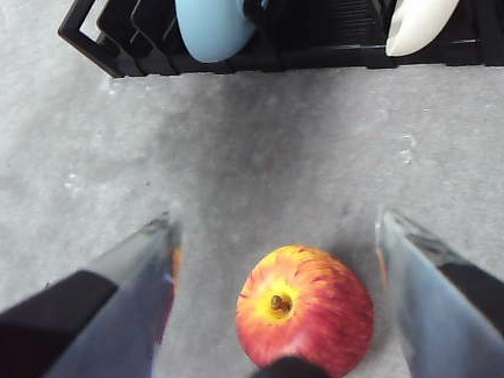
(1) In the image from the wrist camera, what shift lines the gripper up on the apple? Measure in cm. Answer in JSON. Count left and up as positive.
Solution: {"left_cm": -1.3, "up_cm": -11.0}
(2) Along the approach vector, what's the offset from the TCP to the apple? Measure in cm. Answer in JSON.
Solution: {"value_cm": 9.6}
